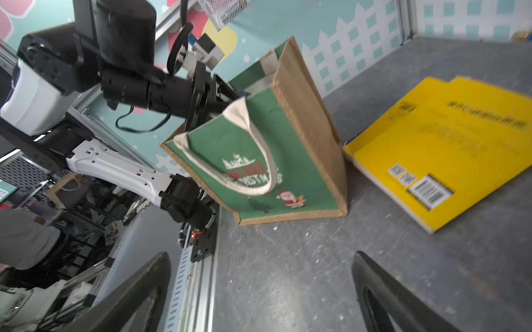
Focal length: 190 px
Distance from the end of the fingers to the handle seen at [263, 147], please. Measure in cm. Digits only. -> 16.4
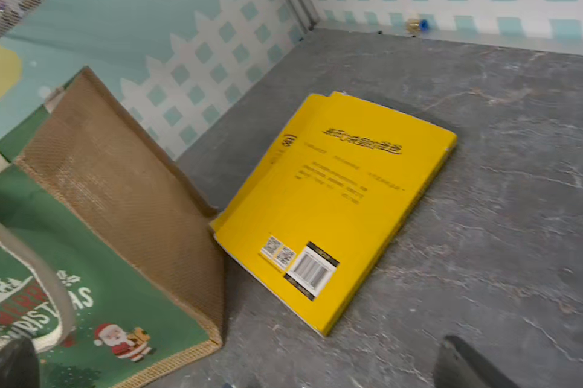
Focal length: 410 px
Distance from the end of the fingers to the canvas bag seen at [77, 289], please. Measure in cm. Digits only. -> 31.0
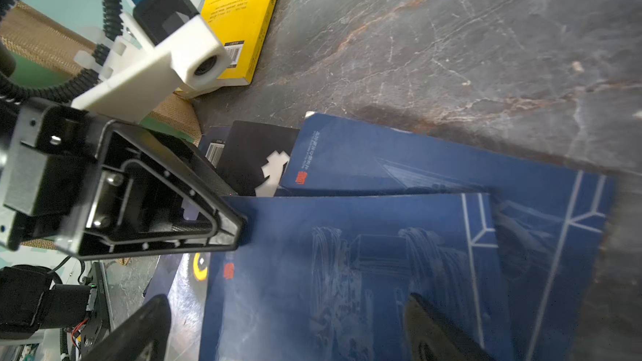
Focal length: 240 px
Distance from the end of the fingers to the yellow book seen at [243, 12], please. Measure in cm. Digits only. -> 35.9
